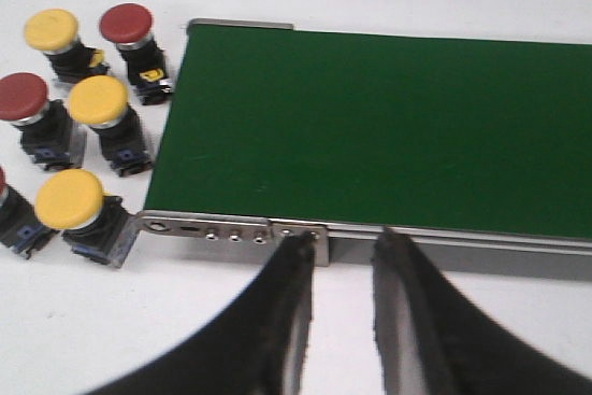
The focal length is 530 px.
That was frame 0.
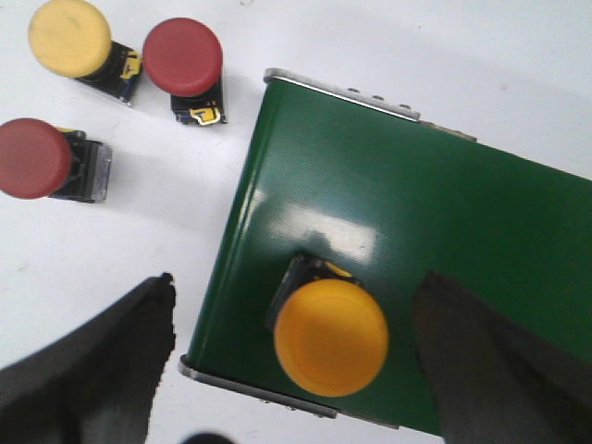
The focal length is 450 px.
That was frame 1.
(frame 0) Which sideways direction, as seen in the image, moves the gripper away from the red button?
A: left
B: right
B
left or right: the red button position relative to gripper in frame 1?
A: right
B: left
B
